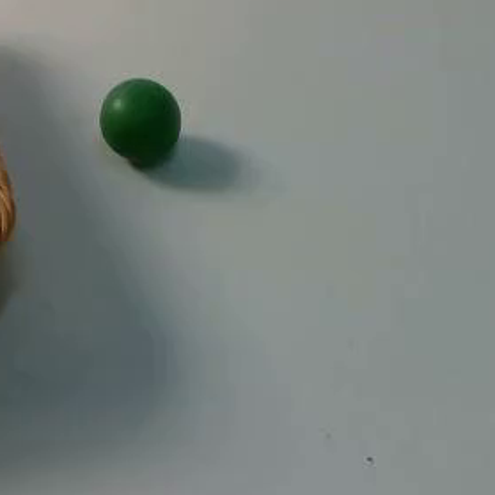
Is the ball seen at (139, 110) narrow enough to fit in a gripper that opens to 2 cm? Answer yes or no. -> no
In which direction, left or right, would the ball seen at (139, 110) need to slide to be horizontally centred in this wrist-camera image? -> right
